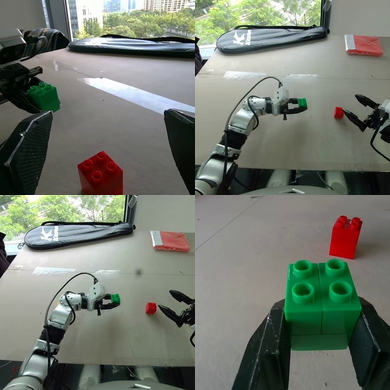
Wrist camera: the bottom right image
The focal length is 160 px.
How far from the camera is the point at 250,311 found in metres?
0.149

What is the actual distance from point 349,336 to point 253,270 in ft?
0.470

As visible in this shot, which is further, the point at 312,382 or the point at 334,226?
the point at 334,226

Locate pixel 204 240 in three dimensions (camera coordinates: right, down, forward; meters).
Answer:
(-0.135, -0.080, 0.250)

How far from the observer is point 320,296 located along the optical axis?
2.79 inches

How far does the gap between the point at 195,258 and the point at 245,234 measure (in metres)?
0.082

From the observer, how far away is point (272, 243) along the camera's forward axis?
231 millimetres

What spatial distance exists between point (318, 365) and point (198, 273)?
0.175 m

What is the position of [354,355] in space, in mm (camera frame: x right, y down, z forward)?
(30, 31, 76)

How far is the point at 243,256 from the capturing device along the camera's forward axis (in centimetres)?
21.4

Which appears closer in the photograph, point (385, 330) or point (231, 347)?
point (385, 330)

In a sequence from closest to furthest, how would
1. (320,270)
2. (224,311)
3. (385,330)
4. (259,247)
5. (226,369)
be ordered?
(385,330) → (320,270) → (226,369) → (224,311) → (259,247)

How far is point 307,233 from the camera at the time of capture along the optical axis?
0.808 ft

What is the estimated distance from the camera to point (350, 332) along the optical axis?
0.249ft

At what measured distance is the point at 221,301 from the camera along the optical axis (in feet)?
0.527

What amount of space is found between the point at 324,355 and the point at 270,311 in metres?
0.048

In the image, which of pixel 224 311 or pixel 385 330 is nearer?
pixel 385 330

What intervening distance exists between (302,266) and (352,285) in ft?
0.085

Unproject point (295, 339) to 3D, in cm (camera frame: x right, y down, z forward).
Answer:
(0.1, 2.5, 8.5)

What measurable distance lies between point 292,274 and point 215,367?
0.297 ft

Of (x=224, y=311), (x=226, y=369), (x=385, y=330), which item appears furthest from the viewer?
(x=224, y=311)

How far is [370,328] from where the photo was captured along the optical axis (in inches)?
2.40

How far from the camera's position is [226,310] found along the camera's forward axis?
0.500 feet
